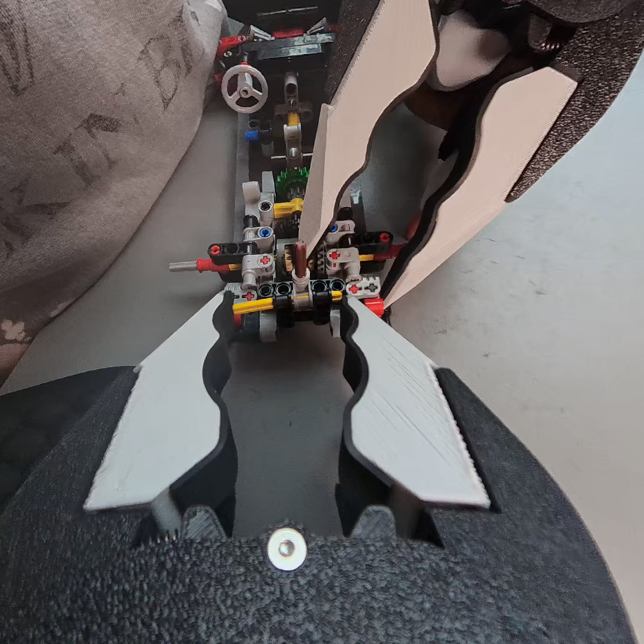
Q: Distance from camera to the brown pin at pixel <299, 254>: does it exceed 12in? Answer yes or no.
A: No
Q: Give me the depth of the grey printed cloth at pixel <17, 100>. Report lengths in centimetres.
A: The camera is 11.5cm from the grey printed cloth at pixel <17, 100>.
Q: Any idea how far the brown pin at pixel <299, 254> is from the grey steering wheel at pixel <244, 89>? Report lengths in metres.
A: Approximately 0.112m.
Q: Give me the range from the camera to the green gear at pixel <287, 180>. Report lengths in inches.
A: It's about 7.0in away.
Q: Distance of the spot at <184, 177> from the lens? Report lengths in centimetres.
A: 21.9cm or so.
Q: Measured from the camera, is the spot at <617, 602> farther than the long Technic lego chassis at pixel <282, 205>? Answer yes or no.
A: No
